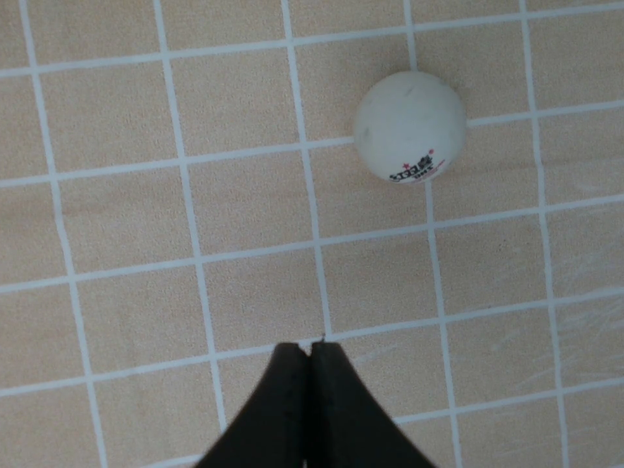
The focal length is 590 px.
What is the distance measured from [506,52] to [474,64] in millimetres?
14

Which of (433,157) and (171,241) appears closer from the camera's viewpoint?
(433,157)

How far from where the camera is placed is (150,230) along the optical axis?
223 mm

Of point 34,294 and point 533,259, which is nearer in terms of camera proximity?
point 34,294

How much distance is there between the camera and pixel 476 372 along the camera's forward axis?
9.82 inches

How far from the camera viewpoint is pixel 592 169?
0.820 feet

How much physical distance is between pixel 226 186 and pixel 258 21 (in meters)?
0.06

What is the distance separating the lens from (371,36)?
0.23 meters

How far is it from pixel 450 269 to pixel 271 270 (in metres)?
0.07

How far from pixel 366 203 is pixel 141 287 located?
0.310 ft

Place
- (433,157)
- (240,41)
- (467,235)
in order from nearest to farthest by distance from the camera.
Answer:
1. (433,157)
2. (240,41)
3. (467,235)

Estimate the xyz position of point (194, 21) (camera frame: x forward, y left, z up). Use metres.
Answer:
(0.221, 0.044, 0.080)

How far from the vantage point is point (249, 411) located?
8.8cm

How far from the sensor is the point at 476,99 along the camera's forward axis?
0.24 meters

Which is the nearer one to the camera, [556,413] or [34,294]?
[34,294]

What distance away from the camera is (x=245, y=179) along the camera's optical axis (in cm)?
22.7

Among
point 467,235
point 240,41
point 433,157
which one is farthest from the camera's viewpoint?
point 467,235

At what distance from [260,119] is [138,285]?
0.08 metres

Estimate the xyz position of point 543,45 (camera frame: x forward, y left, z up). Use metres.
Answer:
(0.243, -0.094, 0.076)

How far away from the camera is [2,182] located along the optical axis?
0.701 feet

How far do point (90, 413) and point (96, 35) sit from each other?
0.14 meters

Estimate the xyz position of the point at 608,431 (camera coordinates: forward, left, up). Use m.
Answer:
(0.262, -0.130, -0.087)

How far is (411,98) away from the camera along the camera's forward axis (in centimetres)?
19.9
